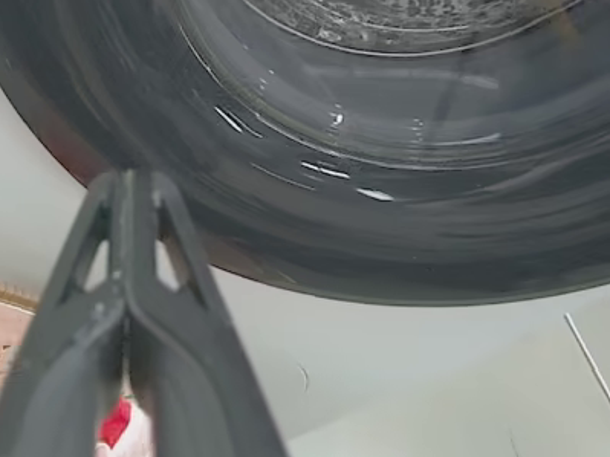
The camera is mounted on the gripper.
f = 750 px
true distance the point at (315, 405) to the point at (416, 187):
11 inches
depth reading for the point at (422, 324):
23 inches
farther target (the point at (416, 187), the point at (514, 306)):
the point at (514, 306)
